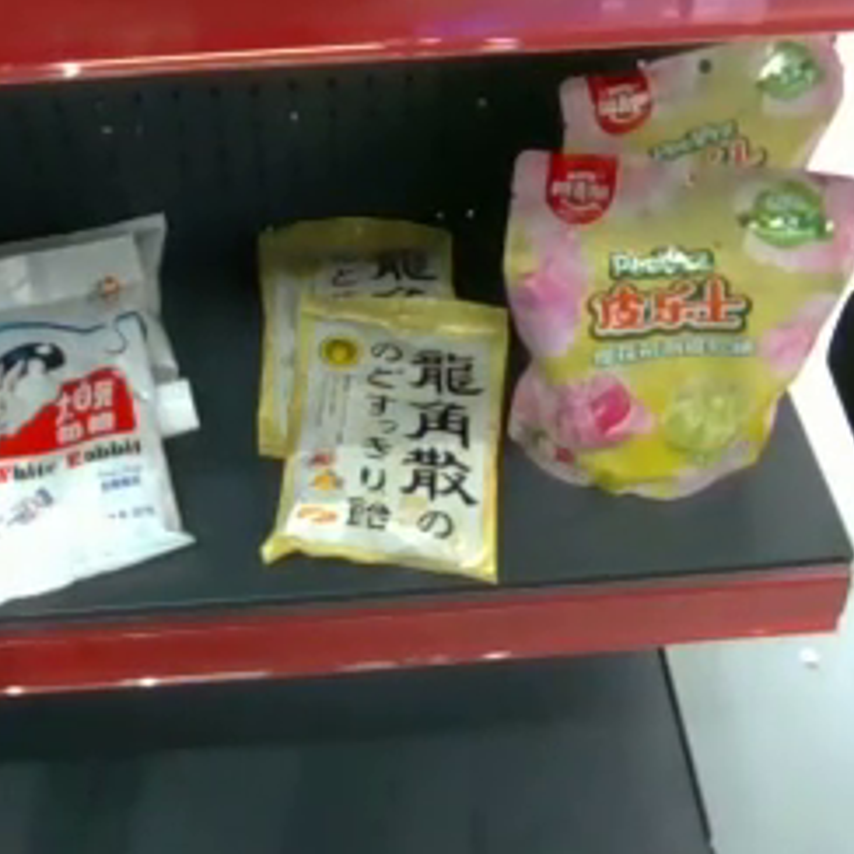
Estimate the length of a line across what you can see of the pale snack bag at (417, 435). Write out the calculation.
Real span: about 12.3 cm
Opposite edges: (293, 424), (498, 443)
Span in the image = sqrt((498 - 293)^2 + (443 - 424)^2) = 206 px
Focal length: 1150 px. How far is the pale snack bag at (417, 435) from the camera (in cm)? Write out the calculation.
Distance from the camera = focal length * real span / span in the image = 1150 * 12.3 / 206 = 68.7 cm
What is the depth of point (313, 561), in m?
0.658
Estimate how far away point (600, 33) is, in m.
0.332
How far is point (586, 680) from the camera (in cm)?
104.0
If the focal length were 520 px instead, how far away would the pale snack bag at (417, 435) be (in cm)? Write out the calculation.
Distance from the camera = focal length * real span / span in the image = 520 * 12.3 / 206 = 31.0 cm
